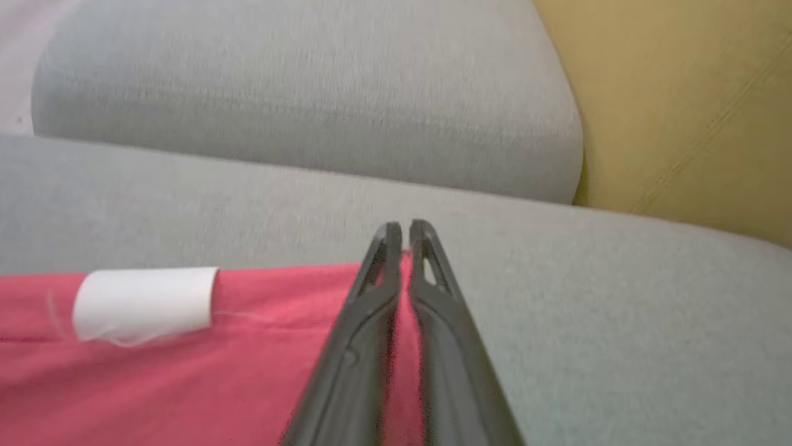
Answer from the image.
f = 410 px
How much length does the white tag have? Roughly is fine.
Answer: 5 centimetres.
Please report the distance between the lens and the white tag. Roughly is fine.
Answer: 16 centimetres.
